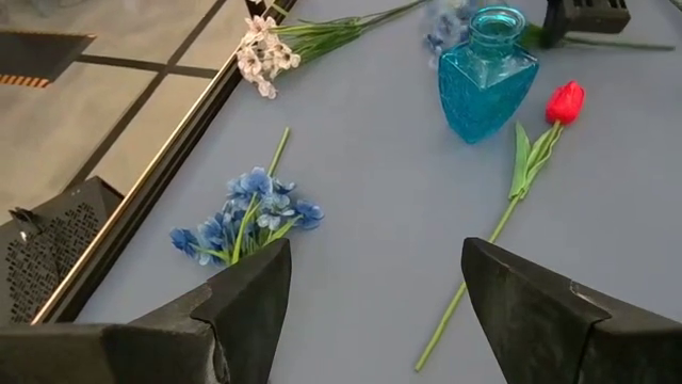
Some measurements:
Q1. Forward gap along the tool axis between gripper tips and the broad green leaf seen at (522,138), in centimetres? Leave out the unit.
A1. 26.7

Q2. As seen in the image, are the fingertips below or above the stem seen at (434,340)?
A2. above

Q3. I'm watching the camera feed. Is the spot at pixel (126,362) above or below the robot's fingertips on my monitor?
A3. below

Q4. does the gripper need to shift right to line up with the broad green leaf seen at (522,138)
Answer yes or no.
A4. yes

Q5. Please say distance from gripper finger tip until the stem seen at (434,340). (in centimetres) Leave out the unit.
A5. 21.1

